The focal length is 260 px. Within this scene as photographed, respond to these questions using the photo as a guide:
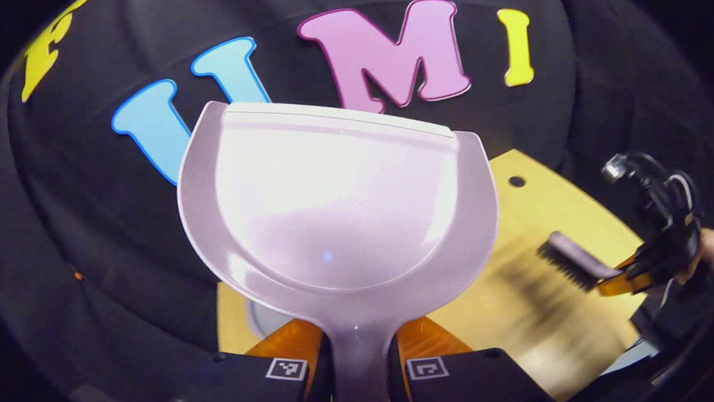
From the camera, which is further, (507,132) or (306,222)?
(507,132)

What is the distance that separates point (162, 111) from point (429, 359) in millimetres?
588

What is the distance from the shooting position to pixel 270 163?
0.156 m

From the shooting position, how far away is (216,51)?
35.5 centimetres

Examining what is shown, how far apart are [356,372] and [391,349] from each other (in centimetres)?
2.1

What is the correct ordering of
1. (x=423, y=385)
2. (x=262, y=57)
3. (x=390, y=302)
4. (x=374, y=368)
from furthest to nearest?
(x=262, y=57)
(x=390, y=302)
(x=374, y=368)
(x=423, y=385)

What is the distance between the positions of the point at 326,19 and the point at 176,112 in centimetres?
35.7

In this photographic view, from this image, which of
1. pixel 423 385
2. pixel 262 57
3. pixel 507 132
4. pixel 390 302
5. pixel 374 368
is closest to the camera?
pixel 423 385

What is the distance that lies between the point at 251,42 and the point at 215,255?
46.7 centimetres

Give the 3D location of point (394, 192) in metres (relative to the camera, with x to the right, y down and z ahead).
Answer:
(0.024, -0.006, 0.167)

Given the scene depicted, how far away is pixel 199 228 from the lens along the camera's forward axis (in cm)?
11.8

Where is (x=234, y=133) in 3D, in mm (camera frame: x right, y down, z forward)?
(-82, -53, 154)

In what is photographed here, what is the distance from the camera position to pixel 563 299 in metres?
0.261

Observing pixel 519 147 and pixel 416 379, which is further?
pixel 519 147

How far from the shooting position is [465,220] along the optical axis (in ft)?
0.513

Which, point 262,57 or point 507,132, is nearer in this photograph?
point 262,57

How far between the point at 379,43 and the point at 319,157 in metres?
0.413

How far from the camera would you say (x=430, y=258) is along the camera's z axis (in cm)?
15.5

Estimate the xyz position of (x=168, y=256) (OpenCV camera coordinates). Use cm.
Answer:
(-52.7, 17.1, 55.9)

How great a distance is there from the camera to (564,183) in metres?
0.443

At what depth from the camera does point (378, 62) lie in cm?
43.8

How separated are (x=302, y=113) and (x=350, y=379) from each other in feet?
0.582

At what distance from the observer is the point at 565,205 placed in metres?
0.395
